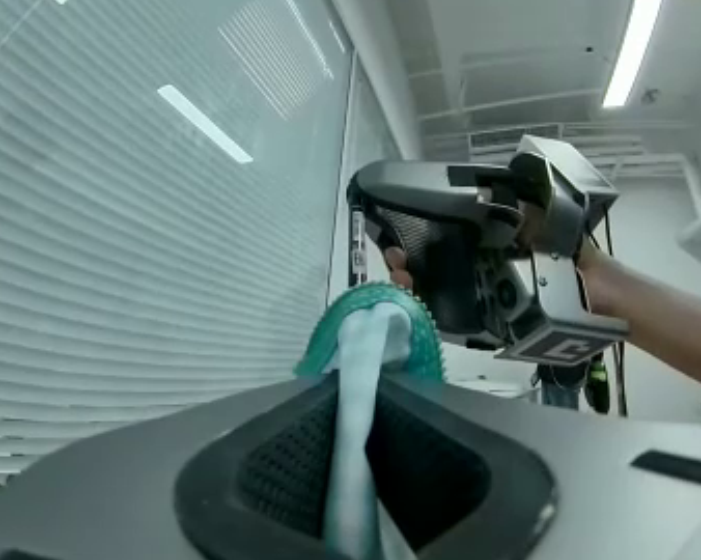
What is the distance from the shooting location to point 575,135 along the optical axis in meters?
2.453

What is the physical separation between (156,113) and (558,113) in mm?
3512

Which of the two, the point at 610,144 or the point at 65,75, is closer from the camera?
the point at 65,75

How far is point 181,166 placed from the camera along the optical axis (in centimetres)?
47.5

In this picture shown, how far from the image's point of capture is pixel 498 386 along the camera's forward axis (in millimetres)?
2186

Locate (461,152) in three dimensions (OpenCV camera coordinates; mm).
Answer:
(1212, -1337, 3072)

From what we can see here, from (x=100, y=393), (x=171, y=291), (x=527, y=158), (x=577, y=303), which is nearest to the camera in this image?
(x=577, y=303)

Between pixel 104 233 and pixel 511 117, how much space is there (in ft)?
11.300

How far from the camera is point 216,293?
0.577 metres

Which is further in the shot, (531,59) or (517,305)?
(531,59)

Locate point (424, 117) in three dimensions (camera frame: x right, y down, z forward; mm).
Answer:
(738, -1573, 2747)

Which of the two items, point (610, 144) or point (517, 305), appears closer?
point (517, 305)

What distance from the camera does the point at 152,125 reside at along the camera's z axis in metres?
0.409

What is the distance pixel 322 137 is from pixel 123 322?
0.801 m

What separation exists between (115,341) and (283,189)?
0.518 meters

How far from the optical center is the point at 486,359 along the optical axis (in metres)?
2.669

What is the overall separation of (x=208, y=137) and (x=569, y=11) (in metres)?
2.745

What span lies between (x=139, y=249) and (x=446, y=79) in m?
2.860

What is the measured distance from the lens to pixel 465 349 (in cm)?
274.4

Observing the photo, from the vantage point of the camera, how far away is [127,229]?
0.398m

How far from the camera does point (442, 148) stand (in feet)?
10.298

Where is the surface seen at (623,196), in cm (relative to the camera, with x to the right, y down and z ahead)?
(283.2, -72.7, 257.2)

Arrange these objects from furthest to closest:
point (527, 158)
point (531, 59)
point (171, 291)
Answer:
point (531, 59)
point (171, 291)
point (527, 158)
